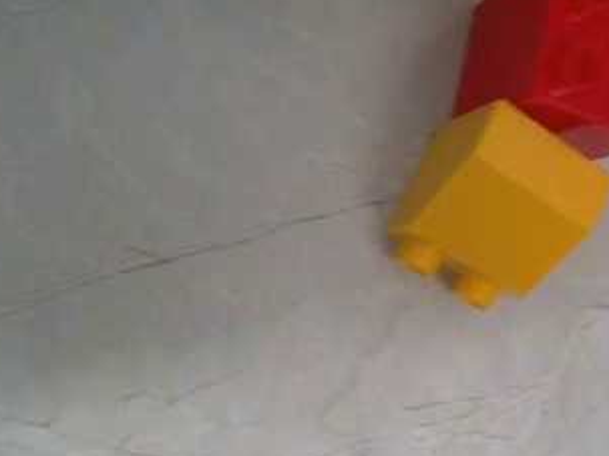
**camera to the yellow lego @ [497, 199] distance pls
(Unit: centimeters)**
15.8

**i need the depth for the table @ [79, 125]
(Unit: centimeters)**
16.6

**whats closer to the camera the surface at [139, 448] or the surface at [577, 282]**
surface at [139, 448]

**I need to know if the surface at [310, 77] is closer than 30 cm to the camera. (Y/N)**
Y.

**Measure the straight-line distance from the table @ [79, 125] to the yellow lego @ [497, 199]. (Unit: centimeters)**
8.5

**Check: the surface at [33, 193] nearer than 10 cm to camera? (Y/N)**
N.

